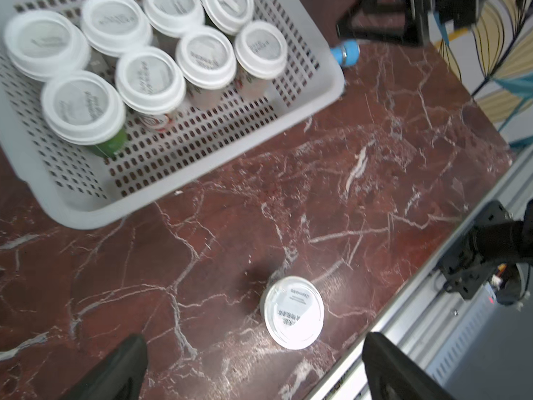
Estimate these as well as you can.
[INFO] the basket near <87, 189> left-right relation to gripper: left
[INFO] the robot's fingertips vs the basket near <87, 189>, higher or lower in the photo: lower
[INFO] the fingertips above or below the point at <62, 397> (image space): above
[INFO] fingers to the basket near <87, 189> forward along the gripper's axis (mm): 174
